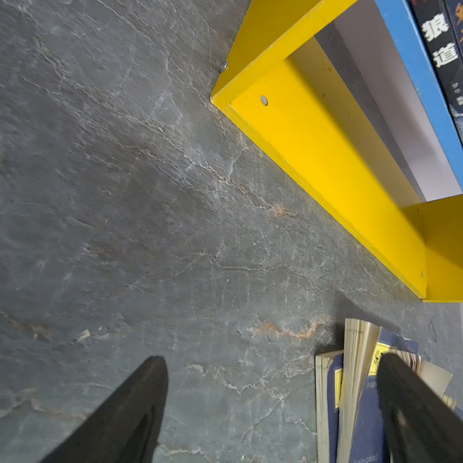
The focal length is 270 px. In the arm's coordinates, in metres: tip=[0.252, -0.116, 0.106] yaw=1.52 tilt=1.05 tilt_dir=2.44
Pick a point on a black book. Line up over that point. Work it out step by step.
Black book: pixel (428, 5)
Spot straight below the gripper: (141, 348)
Gap right in the image ≈ 0.059 m
Gap up in the image ≈ 0.162 m
Image right, in the arm's axes = (cos(yaw), sin(yaw)) = (cos(1.52), sin(1.52)) = (0.051, 0.999)
Image up, in the arm's axes = (-sin(yaw), cos(yaw)) = (-0.999, 0.051)
Move = gap right × image right + gap up × image up = 0.059 × (0.051, 0.999) + 0.162 × (-0.999, 0.051) = (-0.159, 0.067) m
Goal = tip + move = (0.252, -0.116) + (-0.159, 0.067) = (0.093, -0.049) m
Length of the move = √((-0.159)² + 0.067²) = 0.173 m
Lined up to begin with (within 0.02 m)? 0.173 ≥ 0.02, so no
